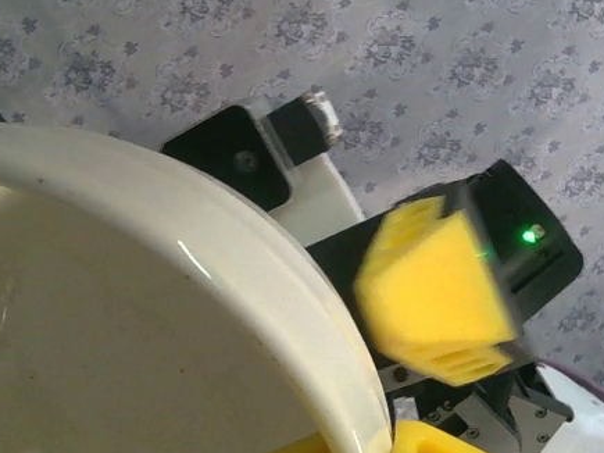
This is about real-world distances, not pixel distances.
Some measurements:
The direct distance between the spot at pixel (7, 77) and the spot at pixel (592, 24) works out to 55.9 centimetres.
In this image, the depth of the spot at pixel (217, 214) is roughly 7.4 centimetres.
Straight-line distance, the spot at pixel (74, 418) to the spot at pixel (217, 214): 9.1 centimetres.
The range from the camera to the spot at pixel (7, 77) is 53.8 centimetres.
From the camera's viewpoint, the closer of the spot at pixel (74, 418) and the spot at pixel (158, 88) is the spot at pixel (74, 418).
